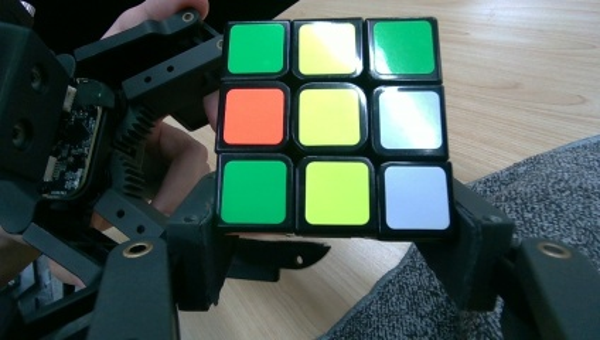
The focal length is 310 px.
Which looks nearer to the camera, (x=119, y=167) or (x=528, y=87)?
(x=119, y=167)

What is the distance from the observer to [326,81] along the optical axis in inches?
3.04

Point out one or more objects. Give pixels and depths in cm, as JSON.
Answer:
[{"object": "cube", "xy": [333, 123], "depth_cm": 7.5}]

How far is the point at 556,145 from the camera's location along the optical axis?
0.197 meters

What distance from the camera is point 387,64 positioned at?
0.076 metres

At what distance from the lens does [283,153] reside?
0.075 metres

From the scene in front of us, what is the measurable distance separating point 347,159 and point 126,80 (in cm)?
10.3

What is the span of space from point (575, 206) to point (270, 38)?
155mm

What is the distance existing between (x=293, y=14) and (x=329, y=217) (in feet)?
1.603

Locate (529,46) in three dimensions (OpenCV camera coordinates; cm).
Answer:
(20.0, -10.7, 26.5)

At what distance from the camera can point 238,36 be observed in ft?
0.264

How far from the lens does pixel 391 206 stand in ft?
0.236

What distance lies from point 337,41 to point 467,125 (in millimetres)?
194

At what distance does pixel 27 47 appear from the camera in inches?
3.44

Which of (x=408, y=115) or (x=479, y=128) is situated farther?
(x=479, y=128)

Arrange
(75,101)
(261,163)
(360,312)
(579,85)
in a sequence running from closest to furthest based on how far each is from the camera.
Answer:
(261,163) < (75,101) < (360,312) < (579,85)

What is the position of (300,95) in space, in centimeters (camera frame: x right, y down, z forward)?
(0.0, -1.8, 7.7)

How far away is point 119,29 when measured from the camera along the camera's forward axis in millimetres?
147
